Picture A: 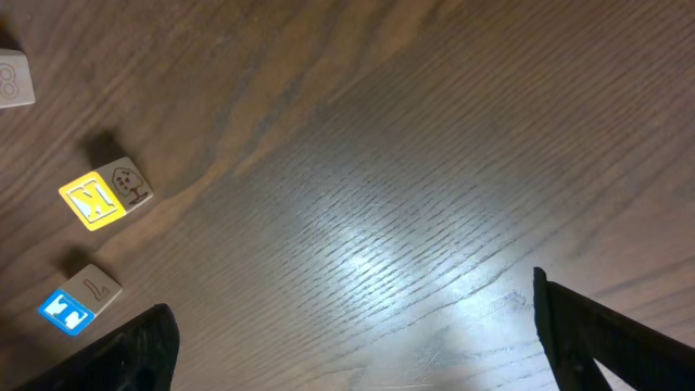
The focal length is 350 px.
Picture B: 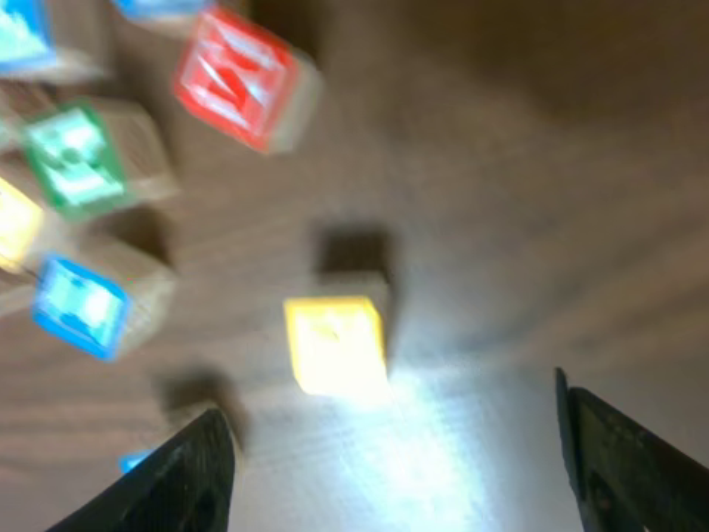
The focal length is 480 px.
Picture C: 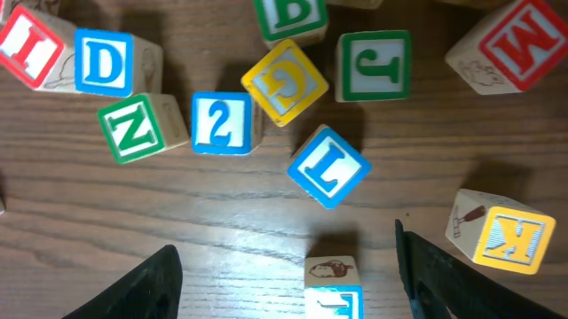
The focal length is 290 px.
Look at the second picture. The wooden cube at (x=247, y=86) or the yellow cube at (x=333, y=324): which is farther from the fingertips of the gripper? The wooden cube.
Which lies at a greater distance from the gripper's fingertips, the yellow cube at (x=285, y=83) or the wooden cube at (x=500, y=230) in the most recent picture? The wooden cube.
